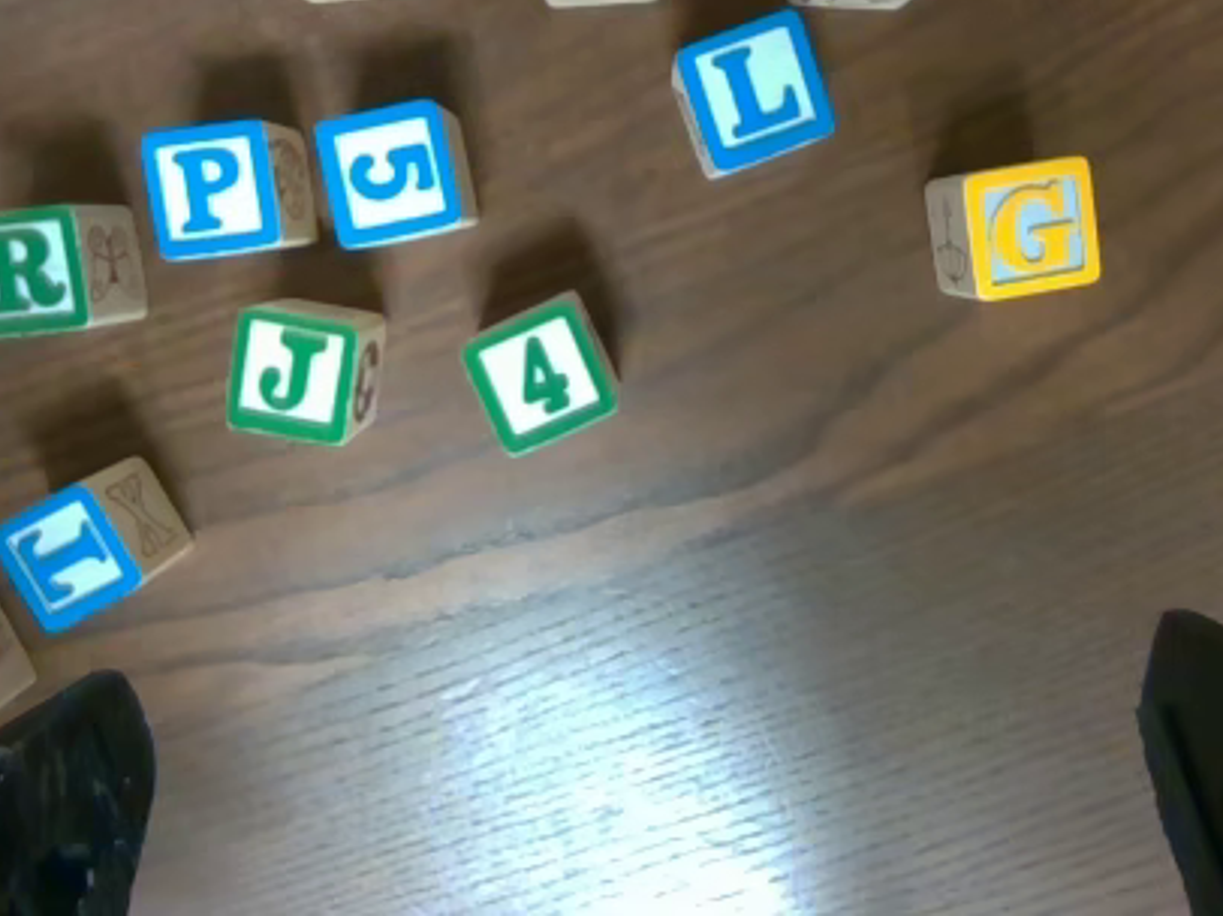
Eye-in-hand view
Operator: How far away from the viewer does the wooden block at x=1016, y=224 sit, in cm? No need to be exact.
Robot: 23 centimetres or so.
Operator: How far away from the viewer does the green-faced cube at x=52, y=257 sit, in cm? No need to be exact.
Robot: 23 centimetres or so.
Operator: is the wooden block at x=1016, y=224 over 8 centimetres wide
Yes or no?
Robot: no
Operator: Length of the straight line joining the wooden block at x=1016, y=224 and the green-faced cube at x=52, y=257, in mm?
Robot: Around 230 millimetres, point to point.
